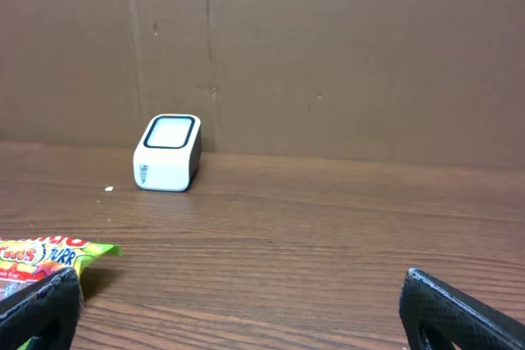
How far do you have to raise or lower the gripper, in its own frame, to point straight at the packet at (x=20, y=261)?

141 millimeters down.

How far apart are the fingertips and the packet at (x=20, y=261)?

Around 303 millimeters.

